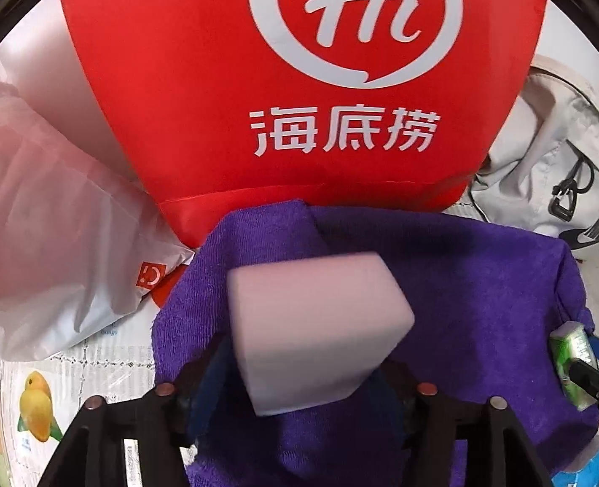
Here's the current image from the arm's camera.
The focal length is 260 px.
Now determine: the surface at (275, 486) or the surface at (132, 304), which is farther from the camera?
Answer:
the surface at (132, 304)
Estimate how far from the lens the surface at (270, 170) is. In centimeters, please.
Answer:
13.2 centimetres
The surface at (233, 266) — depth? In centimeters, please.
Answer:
13.5 centimetres
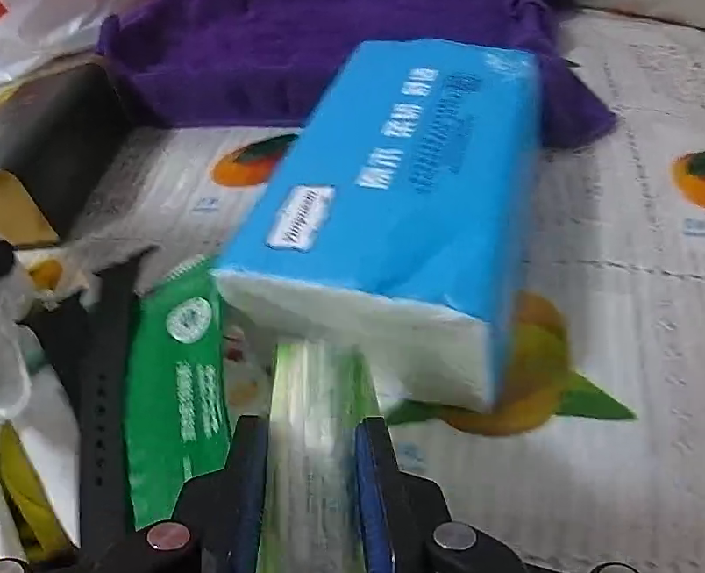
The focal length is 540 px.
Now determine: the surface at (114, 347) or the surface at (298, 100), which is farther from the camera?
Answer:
the surface at (298, 100)
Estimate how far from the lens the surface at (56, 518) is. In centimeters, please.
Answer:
14.9 centimetres
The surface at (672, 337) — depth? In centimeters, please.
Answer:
18.2 centimetres
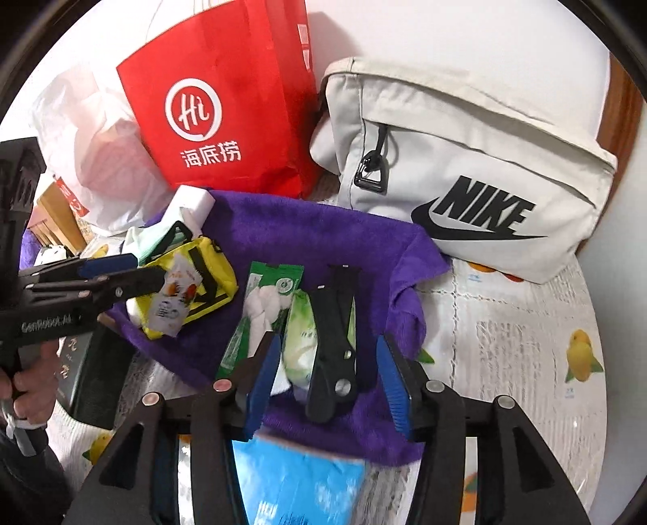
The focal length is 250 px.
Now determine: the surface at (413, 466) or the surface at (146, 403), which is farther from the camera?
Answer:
the surface at (413, 466)
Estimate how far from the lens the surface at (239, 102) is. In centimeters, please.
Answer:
20.1 centimetres
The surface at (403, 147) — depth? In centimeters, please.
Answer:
18.6 centimetres
